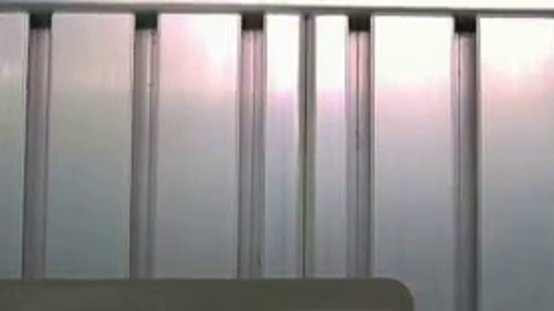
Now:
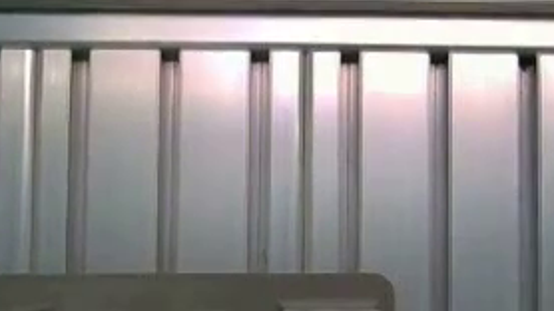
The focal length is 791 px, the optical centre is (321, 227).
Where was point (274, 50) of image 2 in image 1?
[269, 15]
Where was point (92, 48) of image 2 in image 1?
[54, 12]
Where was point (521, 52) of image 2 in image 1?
out of view
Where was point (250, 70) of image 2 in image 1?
[241, 39]
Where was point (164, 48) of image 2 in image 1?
[139, 12]
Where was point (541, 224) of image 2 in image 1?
out of view
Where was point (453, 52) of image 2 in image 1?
[482, 17]
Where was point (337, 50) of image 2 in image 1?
[345, 15]
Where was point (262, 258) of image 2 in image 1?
[255, 261]
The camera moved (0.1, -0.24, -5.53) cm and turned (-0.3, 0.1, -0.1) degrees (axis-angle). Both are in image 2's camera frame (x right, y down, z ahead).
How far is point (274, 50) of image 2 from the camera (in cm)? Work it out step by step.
Match in image 1: (269, 15)
Lens distortion: small
With the camera's turn undone = (269, 15) rotated by (0.3, -0.1, 0.1) degrees = (268, 10)
Shift in y = 10 - 50 = -40 px
Pixels from centre = 10 - 227 = -217 px
Depth = (focal length * move down - pixels from centre * move ahead) / shift = (791 * (-0.24) - (-217) * (-5.53)) / (-40) = (-189.84 - 1200.01) / (-40) = -1389.85 / (-40) = 34.7 cm
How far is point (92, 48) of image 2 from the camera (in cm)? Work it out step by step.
Match in image 1: (54, 12)
Lens distortion: small
With the camera's turn undone = (54, 12) rotated by (0.3, -0.1, 0.1) degrees = (52, 7)
Shift in y = 7 - 48 = -41 px
Pixels from centre = 7 - 227 = -220 px
Depth = (focal length * move down - pixels from centre * move ahead) / shift = (791 * (-0.24) - (-220) * (-5.53)) / (-41) = (-189.84 - 1216.6) / (-41) = -1406.44 / (-41) = 34.3 cm
